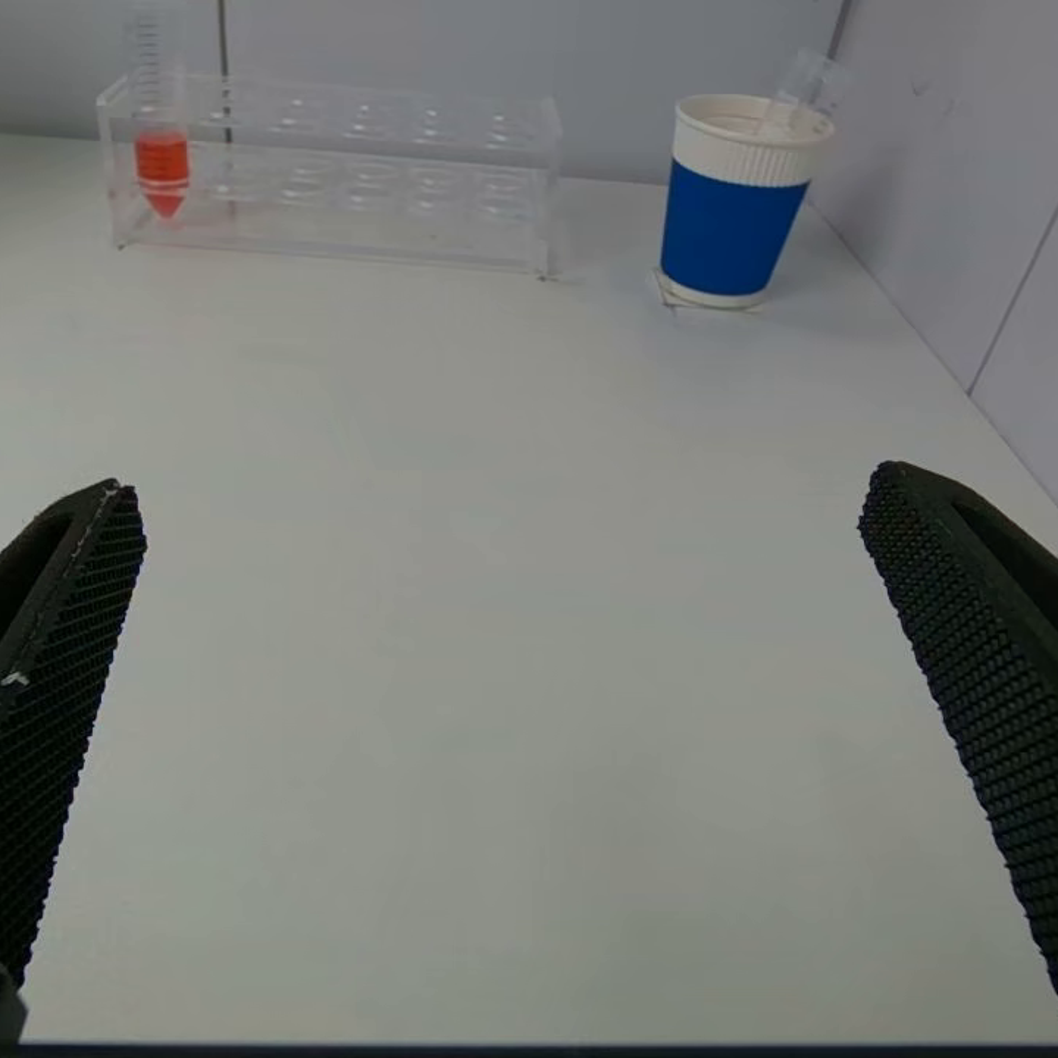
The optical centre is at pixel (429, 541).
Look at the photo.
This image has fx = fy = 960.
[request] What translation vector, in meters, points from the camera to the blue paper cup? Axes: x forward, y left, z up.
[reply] 0.456, -0.148, 0.177
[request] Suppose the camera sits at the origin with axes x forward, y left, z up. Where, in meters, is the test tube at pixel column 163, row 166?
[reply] 0.503, 0.140, 0.198
